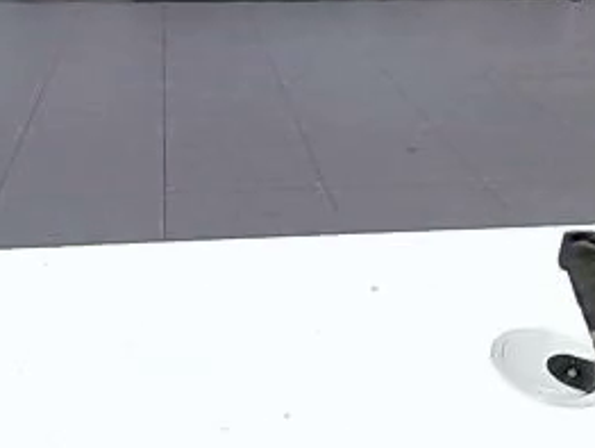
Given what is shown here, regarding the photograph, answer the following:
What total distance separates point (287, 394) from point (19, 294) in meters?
0.189

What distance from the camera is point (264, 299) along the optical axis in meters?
0.428

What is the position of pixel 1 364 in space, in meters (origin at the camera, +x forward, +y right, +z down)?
(0.371, -0.163, 0.077)

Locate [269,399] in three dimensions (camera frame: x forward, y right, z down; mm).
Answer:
(354, -15, 91)

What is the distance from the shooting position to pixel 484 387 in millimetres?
366

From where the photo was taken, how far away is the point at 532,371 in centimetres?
37.8

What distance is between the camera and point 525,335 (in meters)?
0.406

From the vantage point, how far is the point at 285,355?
384 millimetres

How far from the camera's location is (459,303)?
1.405ft

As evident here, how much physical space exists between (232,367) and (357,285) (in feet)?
0.354

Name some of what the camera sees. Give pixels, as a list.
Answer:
- round cable grommet (550, 364)

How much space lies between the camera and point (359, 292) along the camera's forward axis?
43.8 cm

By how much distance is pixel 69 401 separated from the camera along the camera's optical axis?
0.348 meters
